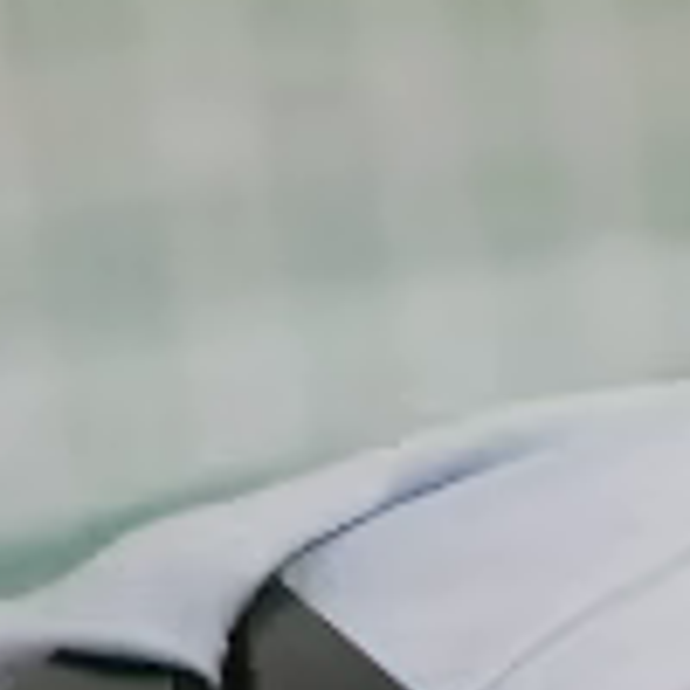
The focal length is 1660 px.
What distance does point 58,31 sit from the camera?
1.448ft

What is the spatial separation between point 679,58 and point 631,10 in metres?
0.027

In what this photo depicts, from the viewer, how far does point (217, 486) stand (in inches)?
18.25

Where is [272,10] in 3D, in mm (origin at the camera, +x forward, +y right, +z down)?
(483, -21, -97)

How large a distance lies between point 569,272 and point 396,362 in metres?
0.078

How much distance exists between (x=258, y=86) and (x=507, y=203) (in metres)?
0.098

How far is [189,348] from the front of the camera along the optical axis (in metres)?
0.460

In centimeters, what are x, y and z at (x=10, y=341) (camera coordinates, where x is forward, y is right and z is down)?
(42.7, -8.7, -0.1)

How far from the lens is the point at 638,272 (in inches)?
22.32

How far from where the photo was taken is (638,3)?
0.573 m

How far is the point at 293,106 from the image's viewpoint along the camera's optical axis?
1.592 ft

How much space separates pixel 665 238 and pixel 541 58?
7.9cm

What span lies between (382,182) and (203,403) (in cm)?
9.3

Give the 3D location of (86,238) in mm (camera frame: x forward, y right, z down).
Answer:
(442, -69, -29)

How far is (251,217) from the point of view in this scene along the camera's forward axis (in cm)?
47.4

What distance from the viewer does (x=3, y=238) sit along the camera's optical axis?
42.8 cm

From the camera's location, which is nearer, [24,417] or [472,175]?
[24,417]

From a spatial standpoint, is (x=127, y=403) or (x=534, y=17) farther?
(x=534, y=17)

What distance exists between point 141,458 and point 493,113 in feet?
0.552

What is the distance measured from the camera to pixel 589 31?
1.834 feet

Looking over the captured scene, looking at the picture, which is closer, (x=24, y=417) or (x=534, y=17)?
(x=24, y=417)
